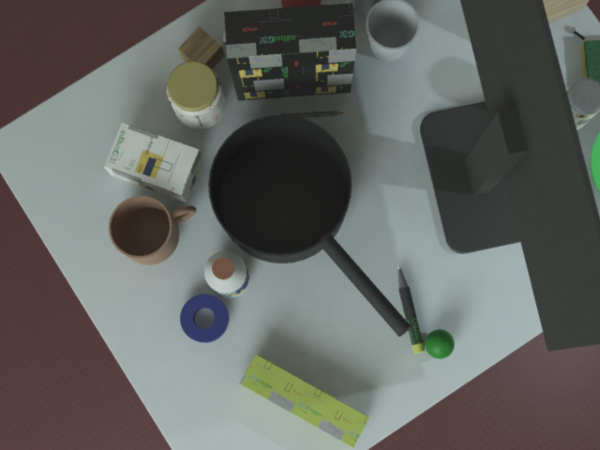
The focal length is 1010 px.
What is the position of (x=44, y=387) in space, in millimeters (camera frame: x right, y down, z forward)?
(-592, 377, 2330)

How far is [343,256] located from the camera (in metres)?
1.38

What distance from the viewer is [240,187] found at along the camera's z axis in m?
1.51

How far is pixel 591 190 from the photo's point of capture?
1.05 meters

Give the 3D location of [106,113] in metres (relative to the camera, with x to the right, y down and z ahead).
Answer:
(-0.296, -0.170, 1.535)

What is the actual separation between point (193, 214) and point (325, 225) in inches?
7.76

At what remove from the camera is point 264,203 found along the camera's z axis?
1506 mm

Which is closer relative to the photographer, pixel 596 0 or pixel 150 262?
pixel 150 262

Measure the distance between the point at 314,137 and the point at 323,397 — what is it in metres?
0.38

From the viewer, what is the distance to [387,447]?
2.30m

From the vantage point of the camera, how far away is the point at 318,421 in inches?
55.92

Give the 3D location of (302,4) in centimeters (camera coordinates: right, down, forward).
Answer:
(0.4, -33.0, 150.5)

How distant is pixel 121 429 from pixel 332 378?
0.99 m

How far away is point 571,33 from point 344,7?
0.41 meters

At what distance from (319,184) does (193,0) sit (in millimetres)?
1120

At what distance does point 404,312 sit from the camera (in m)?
1.47

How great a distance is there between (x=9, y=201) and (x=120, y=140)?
103.5 centimetres

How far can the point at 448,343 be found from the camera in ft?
4.71

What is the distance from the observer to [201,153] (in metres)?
1.48
